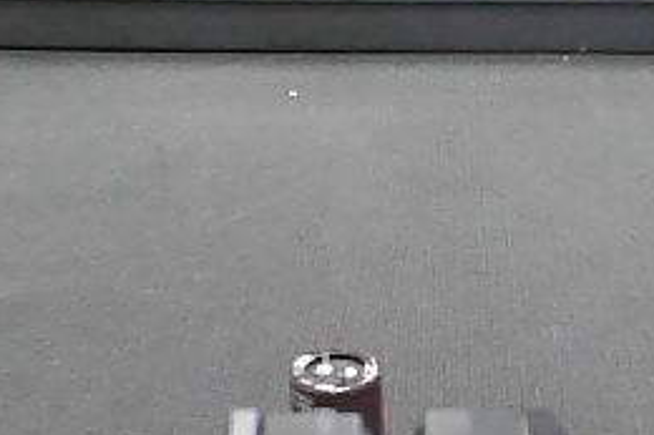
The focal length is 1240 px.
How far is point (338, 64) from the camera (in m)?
0.901
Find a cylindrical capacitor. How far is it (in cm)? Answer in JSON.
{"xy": [333, 380], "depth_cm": 39.6}
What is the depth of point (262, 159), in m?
0.707
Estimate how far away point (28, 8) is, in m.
0.940
